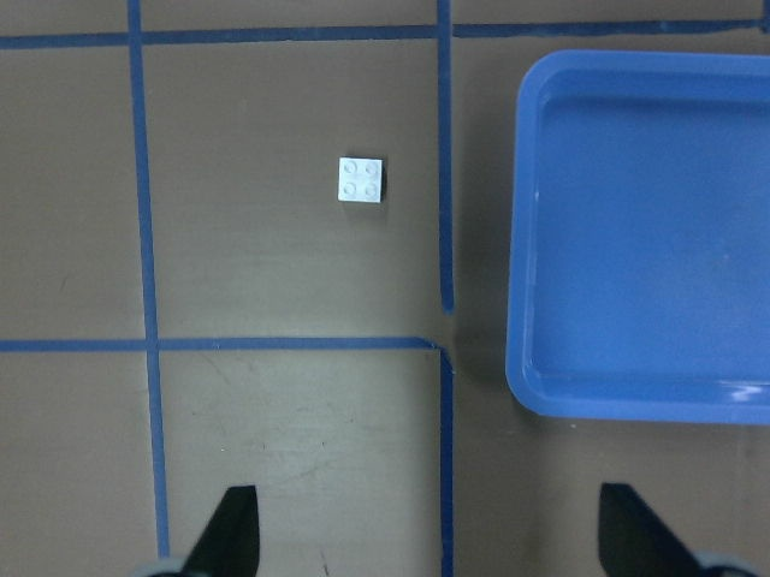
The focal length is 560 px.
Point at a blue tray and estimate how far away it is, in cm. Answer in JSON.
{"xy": [640, 285], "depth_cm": 44.2}
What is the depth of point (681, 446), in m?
0.456
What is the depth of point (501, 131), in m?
0.434
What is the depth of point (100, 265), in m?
0.455
